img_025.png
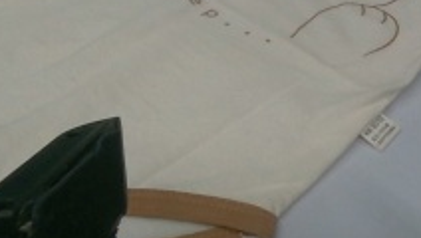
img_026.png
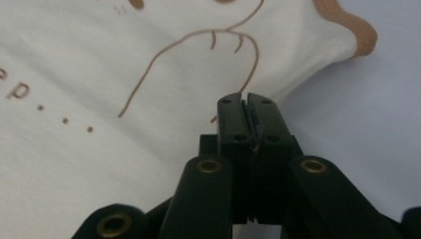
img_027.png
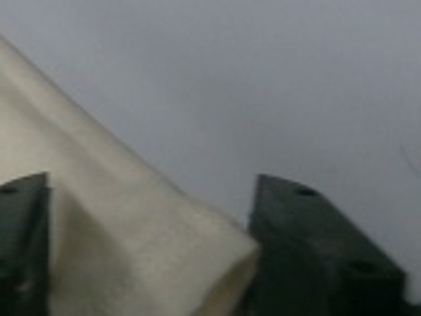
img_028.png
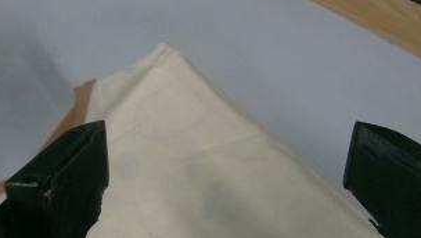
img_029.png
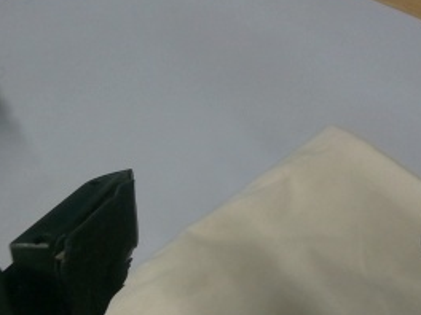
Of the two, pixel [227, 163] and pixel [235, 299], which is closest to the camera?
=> pixel [235, 299]
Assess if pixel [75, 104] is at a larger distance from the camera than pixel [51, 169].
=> yes
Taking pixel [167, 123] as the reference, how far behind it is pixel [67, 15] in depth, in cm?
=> about 13.0 cm
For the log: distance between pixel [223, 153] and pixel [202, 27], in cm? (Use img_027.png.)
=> about 3.4 cm
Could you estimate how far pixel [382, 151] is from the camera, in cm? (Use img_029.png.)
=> about 20.8 cm
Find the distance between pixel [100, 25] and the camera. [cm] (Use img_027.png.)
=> about 14.1 cm
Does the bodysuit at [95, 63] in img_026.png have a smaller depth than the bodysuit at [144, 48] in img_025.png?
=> yes
